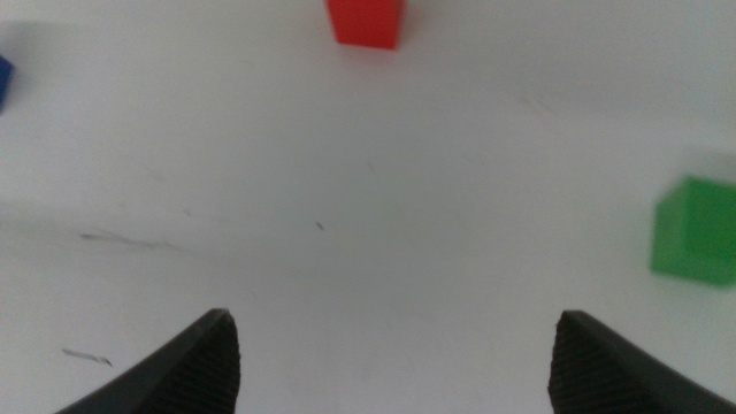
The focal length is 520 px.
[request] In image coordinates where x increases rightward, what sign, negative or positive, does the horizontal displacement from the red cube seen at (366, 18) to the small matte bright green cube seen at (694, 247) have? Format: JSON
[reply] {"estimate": "positive"}
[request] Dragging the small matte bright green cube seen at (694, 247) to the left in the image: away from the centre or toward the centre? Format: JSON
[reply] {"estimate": "toward the centre"}
